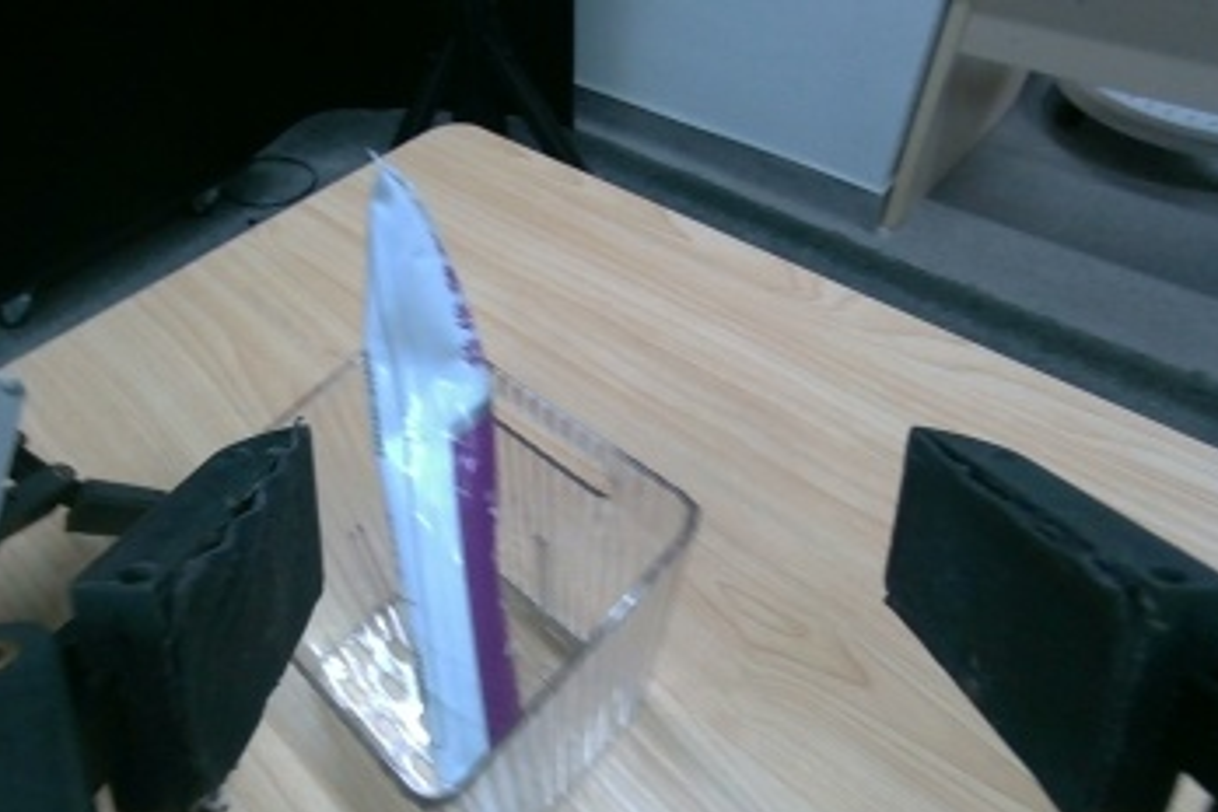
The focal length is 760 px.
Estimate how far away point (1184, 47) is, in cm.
98.2
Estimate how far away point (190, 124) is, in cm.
144.3
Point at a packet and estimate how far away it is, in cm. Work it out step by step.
Location: (425, 358)
Opposite edges: (382, 476), (494, 463)
Size in pixels = sqrt((494 - 382)^2 + (476 - 463)^2) = 113 px
Real size: about 3.2 cm
Depth = focal length * real size / size in pixels = 760 * 3.2 / 113 = 21.5 cm
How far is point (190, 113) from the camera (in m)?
1.43
